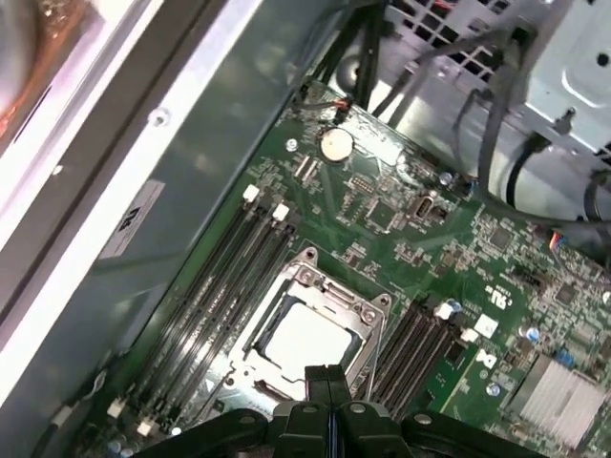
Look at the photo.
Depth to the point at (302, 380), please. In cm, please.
23.1 centimetres
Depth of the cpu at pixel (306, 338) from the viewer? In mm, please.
230 millimetres
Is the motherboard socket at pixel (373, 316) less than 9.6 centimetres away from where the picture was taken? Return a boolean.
False
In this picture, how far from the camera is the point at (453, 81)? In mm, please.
255 millimetres
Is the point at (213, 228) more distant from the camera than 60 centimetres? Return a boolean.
False
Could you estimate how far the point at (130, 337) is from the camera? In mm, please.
222 millimetres
